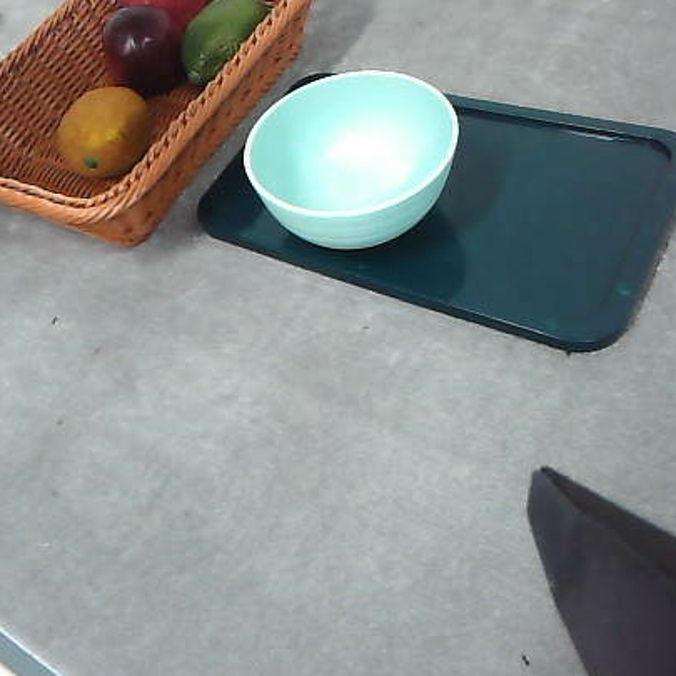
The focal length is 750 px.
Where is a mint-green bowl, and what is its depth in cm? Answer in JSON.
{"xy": [354, 154], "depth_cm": 47.2}
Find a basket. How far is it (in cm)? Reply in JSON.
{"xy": [24, 116], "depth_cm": 56.3}
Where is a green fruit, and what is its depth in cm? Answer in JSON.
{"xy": [219, 29], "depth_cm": 52.3}
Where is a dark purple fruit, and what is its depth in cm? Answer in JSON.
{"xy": [142, 40], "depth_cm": 53.1}
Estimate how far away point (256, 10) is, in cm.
53.4
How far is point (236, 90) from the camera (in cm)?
51.1
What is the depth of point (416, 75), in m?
0.534
